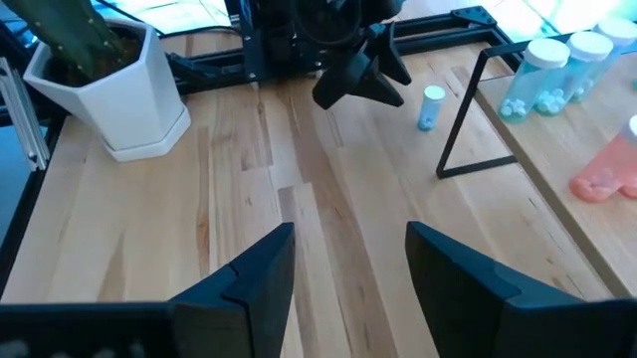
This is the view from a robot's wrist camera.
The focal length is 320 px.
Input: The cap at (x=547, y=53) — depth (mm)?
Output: Somewhere near 220 mm.
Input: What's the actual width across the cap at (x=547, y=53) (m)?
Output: Maybe 0.029 m.
